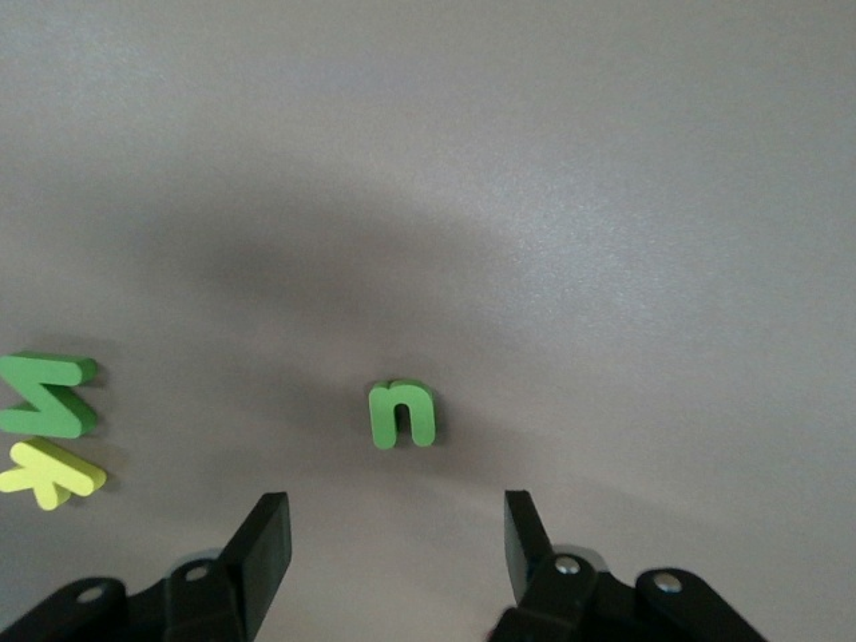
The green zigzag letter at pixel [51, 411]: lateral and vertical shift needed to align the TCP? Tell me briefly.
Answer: 13 cm left and 2 cm up in the gripper frame.
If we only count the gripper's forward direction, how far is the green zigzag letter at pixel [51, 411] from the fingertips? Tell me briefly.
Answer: The green zigzag letter at pixel [51, 411]: 3 cm.
